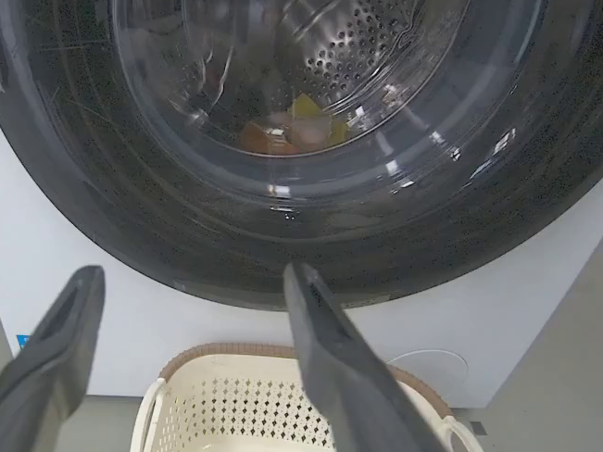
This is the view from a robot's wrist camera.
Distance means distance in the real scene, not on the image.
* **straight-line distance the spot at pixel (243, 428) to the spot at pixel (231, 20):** 46 cm
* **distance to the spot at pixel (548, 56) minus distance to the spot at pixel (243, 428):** -18 cm
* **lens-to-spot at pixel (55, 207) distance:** 38 cm
